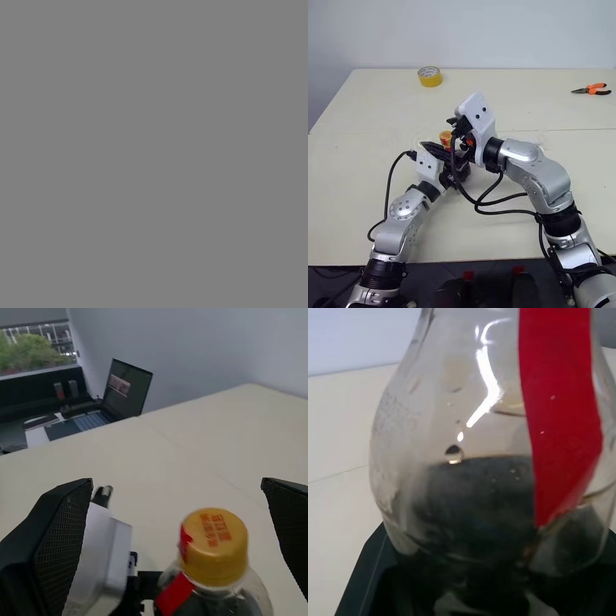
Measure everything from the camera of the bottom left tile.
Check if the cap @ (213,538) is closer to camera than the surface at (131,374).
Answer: Yes
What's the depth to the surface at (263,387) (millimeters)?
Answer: About 790 mm
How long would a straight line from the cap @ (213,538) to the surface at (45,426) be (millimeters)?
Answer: About 933 mm
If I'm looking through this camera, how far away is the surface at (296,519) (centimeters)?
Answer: About 8.0 cm
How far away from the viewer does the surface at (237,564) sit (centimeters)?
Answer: About 10.2 cm
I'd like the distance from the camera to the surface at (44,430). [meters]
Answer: About 0.899 m
